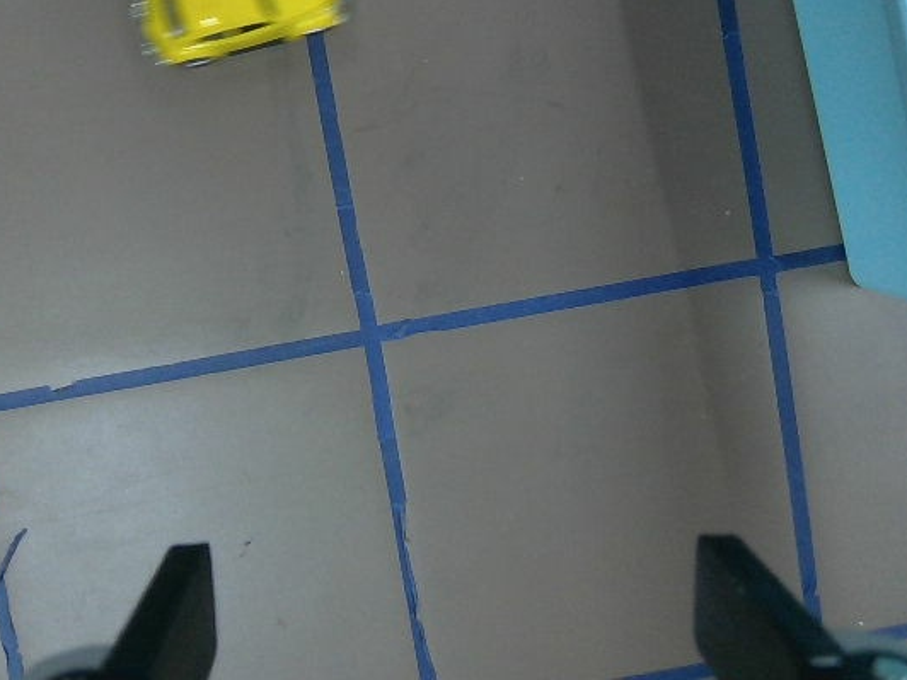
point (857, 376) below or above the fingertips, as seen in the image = Above
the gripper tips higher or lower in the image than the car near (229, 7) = Lower
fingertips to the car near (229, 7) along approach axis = 0.29m
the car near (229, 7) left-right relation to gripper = Left
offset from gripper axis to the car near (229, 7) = Left: 0.10m and up: 0.17m
